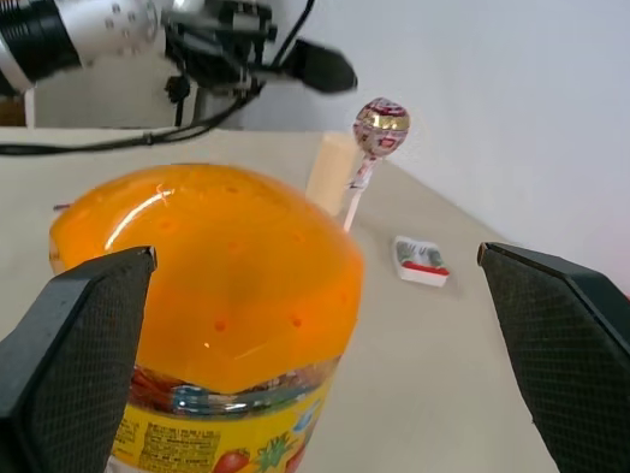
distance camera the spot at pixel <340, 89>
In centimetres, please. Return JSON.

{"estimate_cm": 30.7}

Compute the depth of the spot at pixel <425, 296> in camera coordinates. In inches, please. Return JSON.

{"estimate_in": 22.0}

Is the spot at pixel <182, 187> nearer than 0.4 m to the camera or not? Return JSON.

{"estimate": true}

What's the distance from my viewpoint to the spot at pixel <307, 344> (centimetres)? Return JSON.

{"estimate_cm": 18.1}

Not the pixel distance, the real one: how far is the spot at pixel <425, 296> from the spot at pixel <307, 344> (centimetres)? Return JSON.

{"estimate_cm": 40.1}

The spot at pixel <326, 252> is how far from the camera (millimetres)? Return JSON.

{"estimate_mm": 204}

